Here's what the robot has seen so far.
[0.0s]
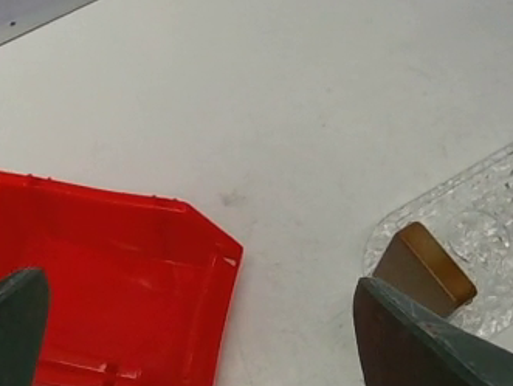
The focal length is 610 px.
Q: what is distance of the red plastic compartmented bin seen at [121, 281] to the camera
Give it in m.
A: 0.448 m.
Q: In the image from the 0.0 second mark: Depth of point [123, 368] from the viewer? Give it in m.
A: 0.343 m.
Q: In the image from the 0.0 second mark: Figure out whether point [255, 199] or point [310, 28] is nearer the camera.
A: Point [255, 199].
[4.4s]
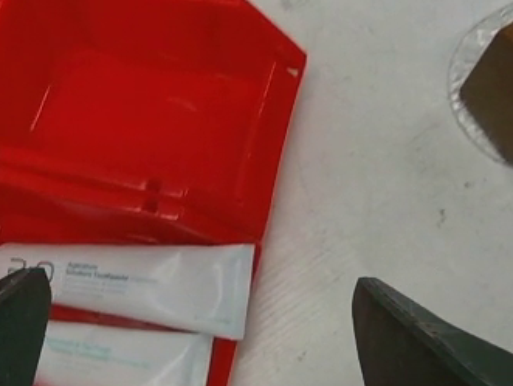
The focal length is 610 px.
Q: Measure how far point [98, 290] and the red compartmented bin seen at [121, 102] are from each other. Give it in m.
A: 0.136 m.
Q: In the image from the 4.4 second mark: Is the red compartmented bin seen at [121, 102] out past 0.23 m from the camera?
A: Yes.
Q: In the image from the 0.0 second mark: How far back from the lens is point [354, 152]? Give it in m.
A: 0.520 m.
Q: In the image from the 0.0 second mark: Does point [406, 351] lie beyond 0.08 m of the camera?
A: Yes.
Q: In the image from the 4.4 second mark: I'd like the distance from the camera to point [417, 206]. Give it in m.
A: 0.378 m.
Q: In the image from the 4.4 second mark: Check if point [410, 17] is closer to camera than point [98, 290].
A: No.
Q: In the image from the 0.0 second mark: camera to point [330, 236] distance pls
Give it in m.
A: 0.479 m.
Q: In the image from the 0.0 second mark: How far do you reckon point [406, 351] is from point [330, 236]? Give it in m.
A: 0.371 m.
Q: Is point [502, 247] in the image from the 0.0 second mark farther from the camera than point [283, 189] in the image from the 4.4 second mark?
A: Yes.
